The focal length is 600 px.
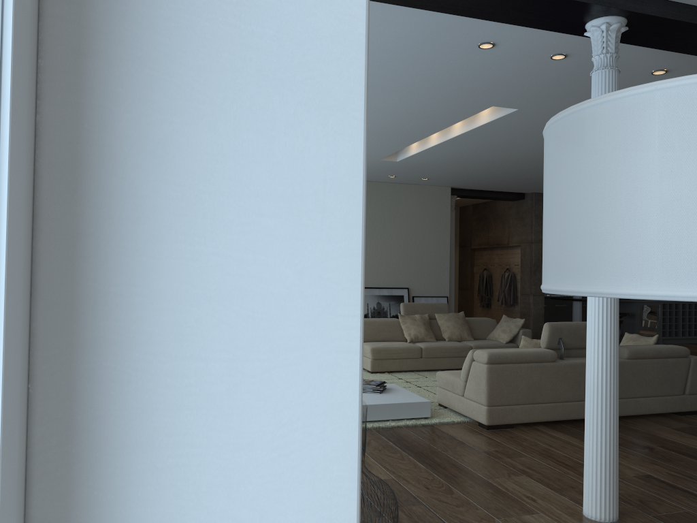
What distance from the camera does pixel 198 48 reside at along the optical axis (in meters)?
0.61

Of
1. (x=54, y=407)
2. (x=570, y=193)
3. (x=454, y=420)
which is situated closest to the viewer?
(x=54, y=407)

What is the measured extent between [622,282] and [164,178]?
81 centimetres

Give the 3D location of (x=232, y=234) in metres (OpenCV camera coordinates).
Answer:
(-0.12, -0.03, 0.61)

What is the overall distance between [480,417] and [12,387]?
5.37 m

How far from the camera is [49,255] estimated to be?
0.56m

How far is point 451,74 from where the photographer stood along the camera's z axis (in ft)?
15.9

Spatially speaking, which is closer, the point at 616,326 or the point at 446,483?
the point at 616,326

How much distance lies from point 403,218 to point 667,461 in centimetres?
674

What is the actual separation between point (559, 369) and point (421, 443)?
5.25 ft

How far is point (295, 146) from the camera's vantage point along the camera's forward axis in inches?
25.0

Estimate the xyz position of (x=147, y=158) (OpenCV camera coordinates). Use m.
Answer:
(-0.20, -0.10, 0.59)

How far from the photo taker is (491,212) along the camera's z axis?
13.1m

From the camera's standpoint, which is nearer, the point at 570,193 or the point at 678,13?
the point at 570,193

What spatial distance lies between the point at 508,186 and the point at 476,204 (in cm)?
271

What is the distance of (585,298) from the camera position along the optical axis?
12.6 m

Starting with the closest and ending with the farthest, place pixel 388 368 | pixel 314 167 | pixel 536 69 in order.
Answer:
pixel 314 167 → pixel 536 69 → pixel 388 368

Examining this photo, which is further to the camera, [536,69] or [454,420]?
[454,420]

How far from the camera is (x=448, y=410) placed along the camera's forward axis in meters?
6.07

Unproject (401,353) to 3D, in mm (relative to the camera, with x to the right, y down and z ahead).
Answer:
(737, 1272, 8324)

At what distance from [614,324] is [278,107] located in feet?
10.8

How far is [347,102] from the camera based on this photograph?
0.65 m

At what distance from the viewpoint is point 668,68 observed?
15.1 ft
